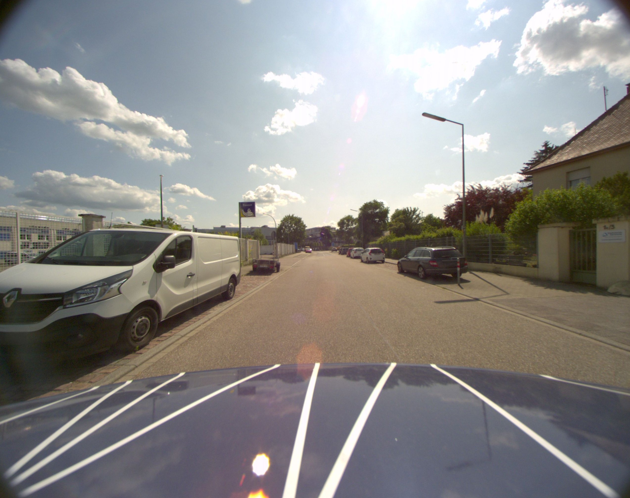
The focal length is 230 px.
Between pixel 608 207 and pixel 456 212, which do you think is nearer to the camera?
pixel 608 207

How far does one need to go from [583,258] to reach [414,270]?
5874 millimetres

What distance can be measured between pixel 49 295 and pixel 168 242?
1677 mm

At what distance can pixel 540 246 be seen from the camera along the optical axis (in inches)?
336

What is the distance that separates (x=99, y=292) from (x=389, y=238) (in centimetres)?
2905

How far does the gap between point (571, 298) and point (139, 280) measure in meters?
10.6

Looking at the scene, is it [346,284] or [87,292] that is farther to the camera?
[346,284]

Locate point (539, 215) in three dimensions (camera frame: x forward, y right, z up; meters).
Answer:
(8.74, 8.85, 1.30)

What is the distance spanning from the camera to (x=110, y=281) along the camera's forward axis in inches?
128

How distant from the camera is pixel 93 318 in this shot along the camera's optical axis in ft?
9.37

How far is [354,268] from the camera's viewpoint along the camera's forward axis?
16517 mm

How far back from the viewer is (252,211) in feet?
73.0

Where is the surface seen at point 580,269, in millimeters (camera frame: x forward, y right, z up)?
(7622, 9154, -711)

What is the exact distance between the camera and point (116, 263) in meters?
4.93

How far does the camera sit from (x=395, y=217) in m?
52.5

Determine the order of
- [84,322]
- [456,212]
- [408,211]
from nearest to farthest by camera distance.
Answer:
[84,322] → [456,212] → [408,211]

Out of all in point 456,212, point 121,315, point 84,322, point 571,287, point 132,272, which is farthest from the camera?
point 456,212

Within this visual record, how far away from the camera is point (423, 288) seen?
8.83 meters

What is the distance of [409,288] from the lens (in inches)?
346

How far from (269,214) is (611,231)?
36.6m

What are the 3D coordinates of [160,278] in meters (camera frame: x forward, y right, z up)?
(3.77, -2.56, -0.49)

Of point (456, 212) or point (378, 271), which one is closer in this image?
point (378, 271)

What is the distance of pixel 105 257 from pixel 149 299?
2.15 meters
